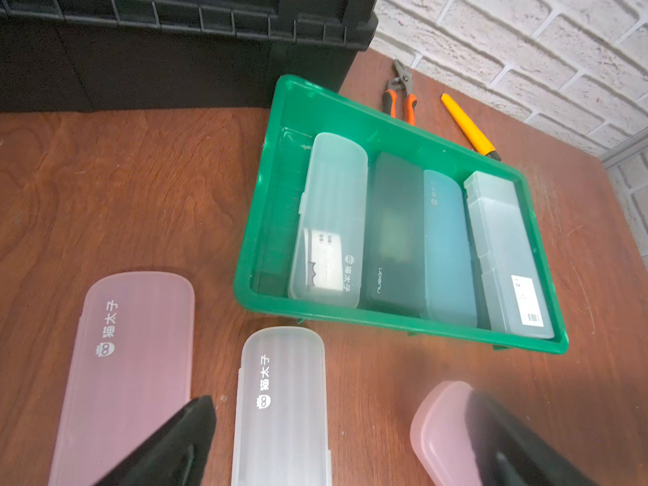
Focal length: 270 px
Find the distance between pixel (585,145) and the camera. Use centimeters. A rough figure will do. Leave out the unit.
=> 64
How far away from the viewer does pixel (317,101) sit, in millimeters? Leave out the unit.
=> 325
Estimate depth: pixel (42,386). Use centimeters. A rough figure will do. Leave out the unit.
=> 20
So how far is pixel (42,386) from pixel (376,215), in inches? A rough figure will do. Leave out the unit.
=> 12
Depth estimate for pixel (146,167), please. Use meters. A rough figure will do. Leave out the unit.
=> 0.29
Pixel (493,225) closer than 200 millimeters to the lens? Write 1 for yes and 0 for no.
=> 0
